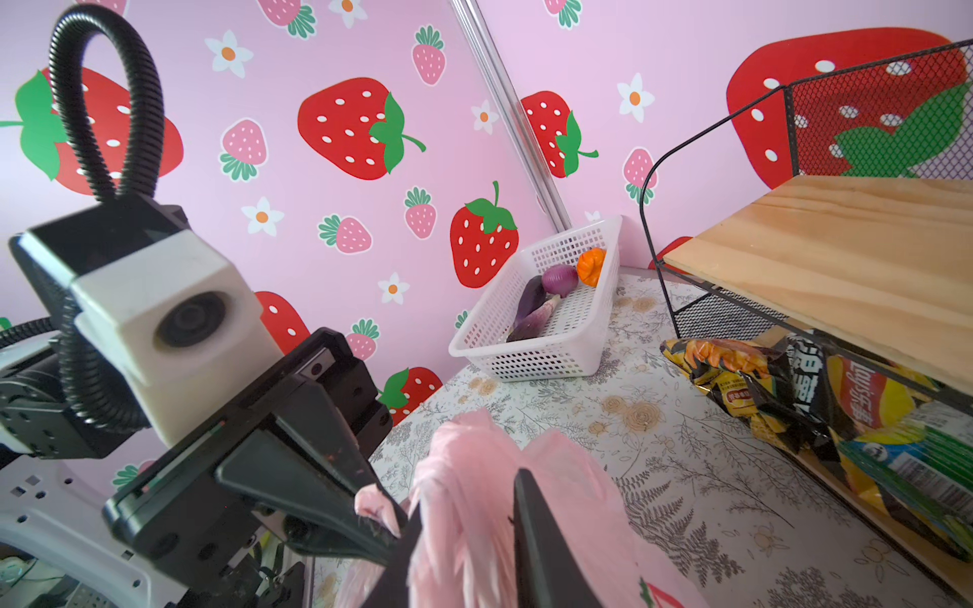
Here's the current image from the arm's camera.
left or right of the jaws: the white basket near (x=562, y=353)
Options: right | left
right

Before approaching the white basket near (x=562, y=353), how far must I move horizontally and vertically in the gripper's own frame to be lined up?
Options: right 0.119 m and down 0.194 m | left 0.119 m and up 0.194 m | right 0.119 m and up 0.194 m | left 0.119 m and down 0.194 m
right 0.119 m and down 0.194 m

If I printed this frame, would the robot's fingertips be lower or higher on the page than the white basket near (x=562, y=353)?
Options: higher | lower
lower

